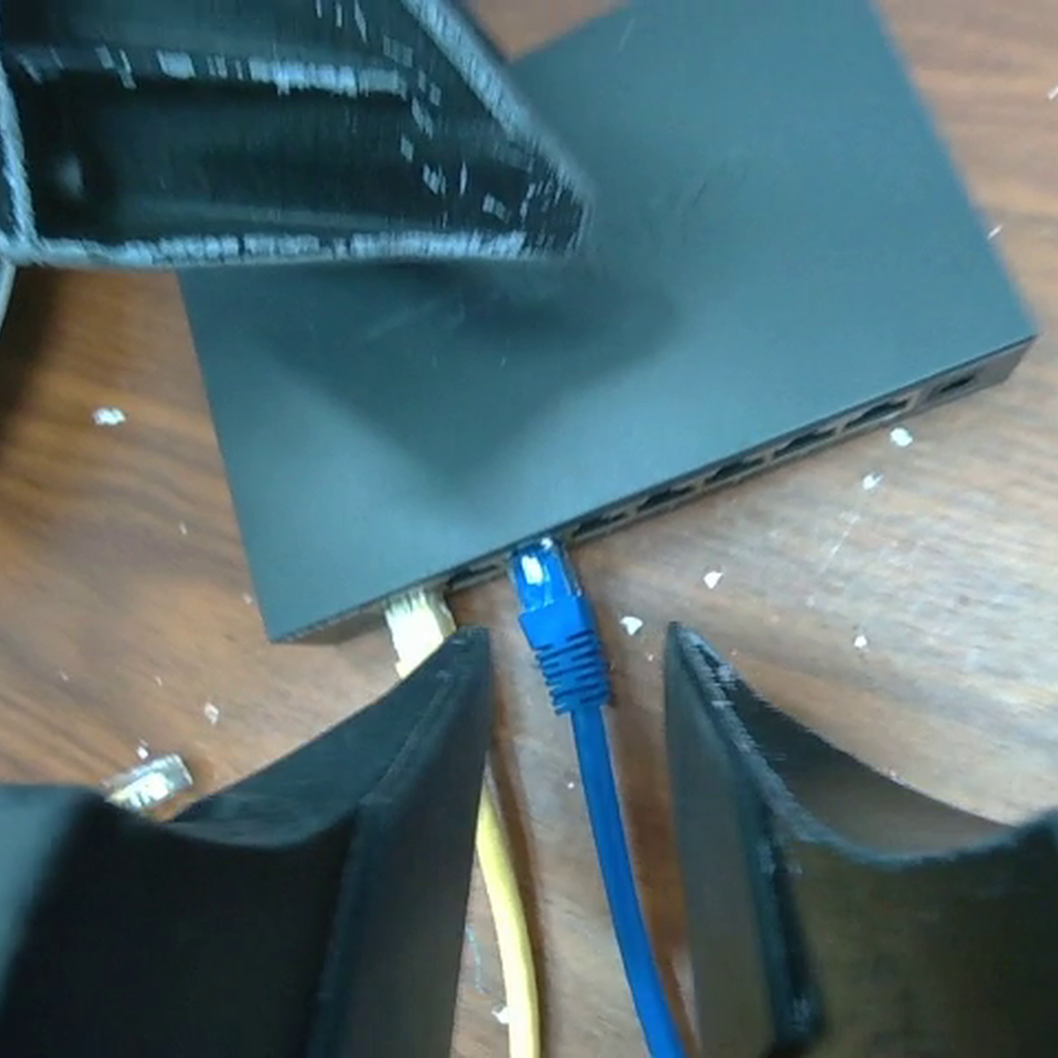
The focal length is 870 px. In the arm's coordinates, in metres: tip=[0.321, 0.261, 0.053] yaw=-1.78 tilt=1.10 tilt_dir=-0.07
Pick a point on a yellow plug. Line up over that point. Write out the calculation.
Yellow plug: at (417, 622)
Where the gripper would land: (605, 656)
Error right in the image ≈ -0.040 m
Error up in the image ≈ 0.008 m
Image right, in the arm's axes = (cos(yaw), sin(yaw)) = (cos(-1.78), sin(-1.78)) = (-0.208, -0.978)
Image up, in the arm's axes = (-sin(yaw), cos(yaw)) = (0.978, -0.208)
Move = error right × image right + error up × image up = -0.040 × (-0.208, -0.978) + 0.008 × (0.978, -0.208) = (0.016, 0.037) m
Target = tip + move = (0.321, 0.261) + (0.016, 0.037) = (0.337, 0.298) m
Distance to move = √(0.016² + 0.037²) = 0.040 m
Already lined up (within 0.02 m)? 0.040 ≥ 0.02, so no
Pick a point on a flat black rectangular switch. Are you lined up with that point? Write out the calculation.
Flat black rectangular switch: at (783, 243)
Where the gripper would land: (605, 656)
Error right in the image ≈ 0.039 m
Error up in the image ≈ 0.076 m
Image right, in the arm's axes = (cos(yaw), sin(yaw)) = (cos(-1.78), sin(-1.78)) = (-0.208, -0.978)
Image up, in the arm's axes = (-sin(yaw), cos(yaw)) = (0.978, -0.208)
Move = error right × image right + error up × image up = 0.039 × (-0.208, -0.978) + 0.076 × (0.978, -0.208) = (0.066, -0.054) m
Target = tip + move = (0.321, 0.261) + (0.066, -0.054) = (0.387, 0.207) m
Distance to move = √(0.066² + (-0.054)²) = 0.085 m
Lined up (within 0.02 m)? 0.085 ≥ 0.02, so no
